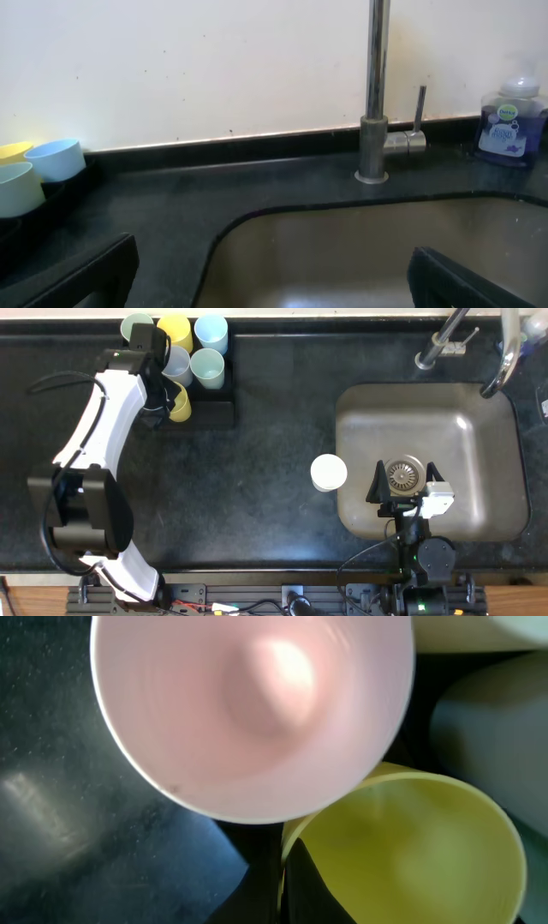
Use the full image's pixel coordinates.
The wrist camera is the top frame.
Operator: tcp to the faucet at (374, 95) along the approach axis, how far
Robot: 29.7cm.
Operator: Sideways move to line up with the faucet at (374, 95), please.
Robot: Right 12.9cm.
